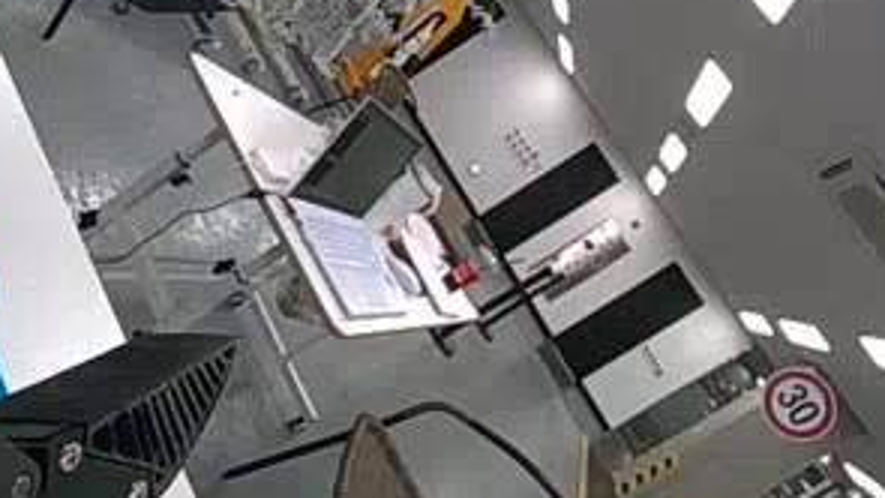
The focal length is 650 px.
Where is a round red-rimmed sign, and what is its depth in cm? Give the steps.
Location: (802, 406)
Endpoints: (774, 378), (829, 433)
Size in the image = sqrt((829 - 774)**2 + (433 - 378)**2) = 78 px
Physical size ~ 49.7 cm
Depth = focal length * physical size / size in the image = 650 * 49.7 / 78 = 414.2 cm
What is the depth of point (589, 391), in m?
9.296
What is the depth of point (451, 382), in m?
4.370
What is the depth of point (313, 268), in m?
1.089
